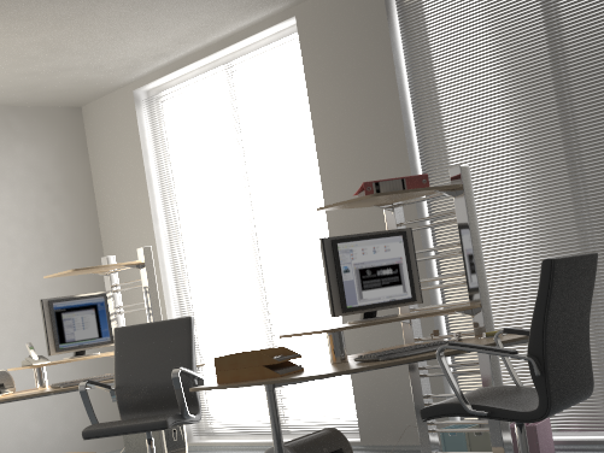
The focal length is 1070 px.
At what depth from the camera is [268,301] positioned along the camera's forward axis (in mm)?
7925

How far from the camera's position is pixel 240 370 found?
14.7ft

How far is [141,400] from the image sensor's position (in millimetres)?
6027

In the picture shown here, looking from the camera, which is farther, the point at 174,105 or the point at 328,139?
the point at 174,105

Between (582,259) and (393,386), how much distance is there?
2.83 meters

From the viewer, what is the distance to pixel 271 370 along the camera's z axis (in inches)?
174

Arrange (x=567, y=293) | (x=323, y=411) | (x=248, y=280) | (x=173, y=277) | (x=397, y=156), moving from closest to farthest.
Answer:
(x=567, y=293)
(x=397, y=156)
(x=323, y=411)
(x=248, y=280)
(x=173, y=277)

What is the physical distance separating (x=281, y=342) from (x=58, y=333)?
1599mm

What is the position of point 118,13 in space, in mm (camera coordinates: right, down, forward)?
(-1148, -1328, 6789)

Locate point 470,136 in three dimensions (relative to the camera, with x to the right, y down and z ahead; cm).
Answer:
(99, -52, 630)

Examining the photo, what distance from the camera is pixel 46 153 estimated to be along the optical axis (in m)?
9.00

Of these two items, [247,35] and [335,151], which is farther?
[247,35]

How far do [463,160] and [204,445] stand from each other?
337 centimetres

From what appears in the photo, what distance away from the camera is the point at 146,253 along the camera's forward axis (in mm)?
7257

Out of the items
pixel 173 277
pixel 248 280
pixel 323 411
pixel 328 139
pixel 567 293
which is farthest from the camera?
pixel 173 277

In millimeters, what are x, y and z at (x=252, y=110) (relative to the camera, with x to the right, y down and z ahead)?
(-363, -850, 7915)

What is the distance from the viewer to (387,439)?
6.85 m

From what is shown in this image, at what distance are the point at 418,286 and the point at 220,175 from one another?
3.33 meters

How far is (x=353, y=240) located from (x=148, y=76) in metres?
3.97

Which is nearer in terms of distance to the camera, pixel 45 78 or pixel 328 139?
pixel 328 139

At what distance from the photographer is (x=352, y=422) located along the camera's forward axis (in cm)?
731

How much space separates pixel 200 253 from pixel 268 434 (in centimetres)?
150

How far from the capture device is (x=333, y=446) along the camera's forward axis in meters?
4.66
